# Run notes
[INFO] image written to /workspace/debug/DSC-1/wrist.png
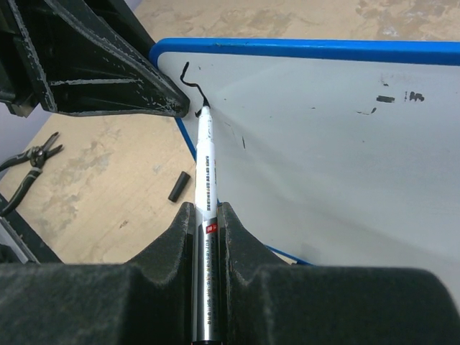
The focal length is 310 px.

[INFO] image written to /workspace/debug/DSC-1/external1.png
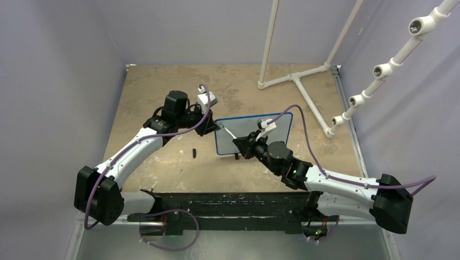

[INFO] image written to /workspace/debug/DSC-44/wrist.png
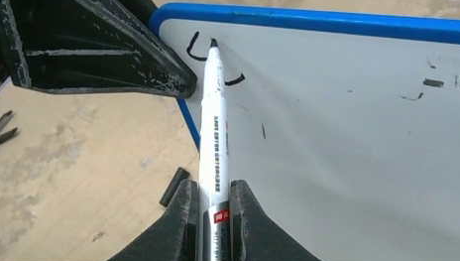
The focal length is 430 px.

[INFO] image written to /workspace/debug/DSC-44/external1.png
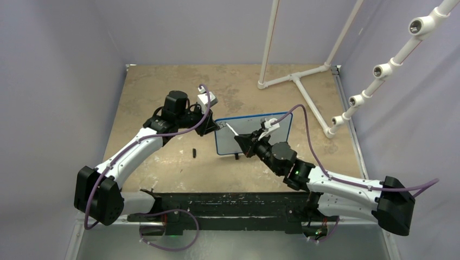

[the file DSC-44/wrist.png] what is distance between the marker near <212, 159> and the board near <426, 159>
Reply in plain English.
A straight line from the marker near <212, 159> to the board near <426, 159> would be 8.8 centimeters long.
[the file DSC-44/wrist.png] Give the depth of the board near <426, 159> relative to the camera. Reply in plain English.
Looking through the camera, the board near <426, 159> is about 17.1 centimeters away.
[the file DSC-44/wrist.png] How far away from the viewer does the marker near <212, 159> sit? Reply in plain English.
The picture puts the marker near <212, 159> at a depth of 14.4 centimeters.
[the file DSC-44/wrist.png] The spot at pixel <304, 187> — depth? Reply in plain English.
The spot at pixel <304, 187> appears at a camera distance of 22.8 centimeters.
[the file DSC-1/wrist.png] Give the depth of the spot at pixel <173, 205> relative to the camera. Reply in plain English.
The spot at pixel <173, 205> has a depth from the camera of 39.2 centimeters.
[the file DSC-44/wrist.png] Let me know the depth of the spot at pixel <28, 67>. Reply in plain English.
Along the camera's viewing axis, the spot at pixel <28, 67> is 20.0 centimeters out.
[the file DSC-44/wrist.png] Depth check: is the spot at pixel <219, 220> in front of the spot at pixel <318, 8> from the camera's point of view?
yes
